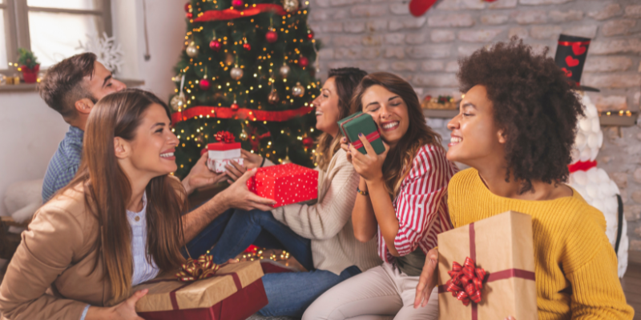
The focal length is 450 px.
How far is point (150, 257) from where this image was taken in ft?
4.82

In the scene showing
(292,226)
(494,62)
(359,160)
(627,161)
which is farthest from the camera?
(627,161)

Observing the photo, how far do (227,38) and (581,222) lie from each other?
268 centimetres

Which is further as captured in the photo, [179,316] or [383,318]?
[383,318]

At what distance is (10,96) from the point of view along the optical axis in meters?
2.92

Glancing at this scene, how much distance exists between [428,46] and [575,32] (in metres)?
1.04

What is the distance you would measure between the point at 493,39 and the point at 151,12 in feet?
9.16

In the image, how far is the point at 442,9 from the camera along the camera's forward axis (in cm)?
355

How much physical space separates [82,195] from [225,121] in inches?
82.2

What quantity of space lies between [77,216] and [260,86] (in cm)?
217

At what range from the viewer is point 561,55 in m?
2.21

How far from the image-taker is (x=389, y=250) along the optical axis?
1.64 m

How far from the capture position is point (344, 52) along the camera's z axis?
4.05 meters

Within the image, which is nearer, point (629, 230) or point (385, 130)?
point (385, 130)

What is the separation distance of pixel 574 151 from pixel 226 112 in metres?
2.22

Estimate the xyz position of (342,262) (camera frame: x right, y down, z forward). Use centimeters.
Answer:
(9, 44, 192)

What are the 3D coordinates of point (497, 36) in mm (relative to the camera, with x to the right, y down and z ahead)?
(1318, -919, 3369)

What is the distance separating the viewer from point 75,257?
127 cm

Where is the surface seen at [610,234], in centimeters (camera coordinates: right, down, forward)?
(141, 36, 220)

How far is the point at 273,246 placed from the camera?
211 cm

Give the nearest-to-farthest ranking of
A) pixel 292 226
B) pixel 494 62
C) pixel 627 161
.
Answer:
1. pixel 494 62
2. pixel 292 226
3. pixel 627 161

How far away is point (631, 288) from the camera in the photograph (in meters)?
2.40

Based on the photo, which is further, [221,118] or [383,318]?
[221,118]
